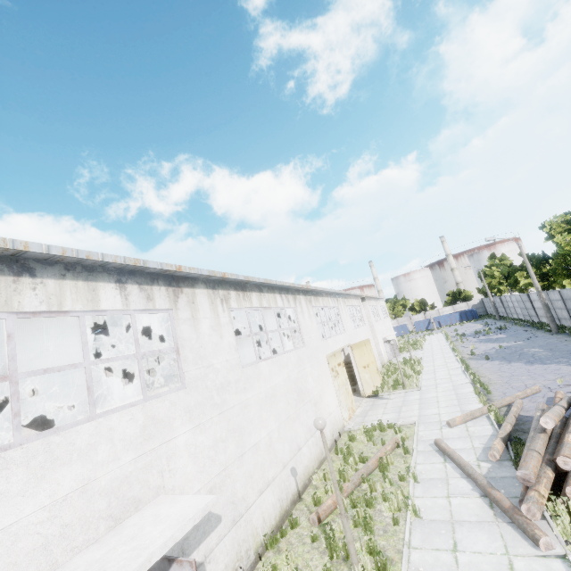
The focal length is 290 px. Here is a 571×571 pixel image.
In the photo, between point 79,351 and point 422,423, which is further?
point 79,351

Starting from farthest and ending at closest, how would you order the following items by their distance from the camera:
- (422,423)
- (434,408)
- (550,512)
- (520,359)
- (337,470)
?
(520,359) → (434,408) → (422,423) → (337,470) → (550,512)

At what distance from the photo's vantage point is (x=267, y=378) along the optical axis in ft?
34.7

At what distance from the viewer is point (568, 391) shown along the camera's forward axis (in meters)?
13.0

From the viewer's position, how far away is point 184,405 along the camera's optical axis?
7.05 metres

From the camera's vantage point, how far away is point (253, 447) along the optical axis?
8789 millimetres

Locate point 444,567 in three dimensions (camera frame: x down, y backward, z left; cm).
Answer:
(602, -609, -340)

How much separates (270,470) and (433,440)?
23.5 feet

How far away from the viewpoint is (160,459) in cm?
611

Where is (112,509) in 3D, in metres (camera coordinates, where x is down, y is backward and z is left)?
(3.99, -5.08, 3.07)

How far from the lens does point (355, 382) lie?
25625 millimetres

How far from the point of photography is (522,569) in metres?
5.63

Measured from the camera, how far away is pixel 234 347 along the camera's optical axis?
9.44 meters

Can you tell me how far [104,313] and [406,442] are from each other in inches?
496

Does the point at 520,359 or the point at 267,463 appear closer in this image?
the point at 267,463

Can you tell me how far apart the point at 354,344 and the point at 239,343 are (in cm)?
1874

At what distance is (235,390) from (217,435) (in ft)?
4.80

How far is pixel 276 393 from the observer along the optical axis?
10789 mm

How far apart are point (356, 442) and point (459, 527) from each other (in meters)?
6.74

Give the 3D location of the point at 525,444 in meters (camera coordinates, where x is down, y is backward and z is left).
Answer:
(5.19, -9.30, -7.81)

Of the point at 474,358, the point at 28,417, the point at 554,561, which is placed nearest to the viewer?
the point at 554,561

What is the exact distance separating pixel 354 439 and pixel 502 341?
24.1m
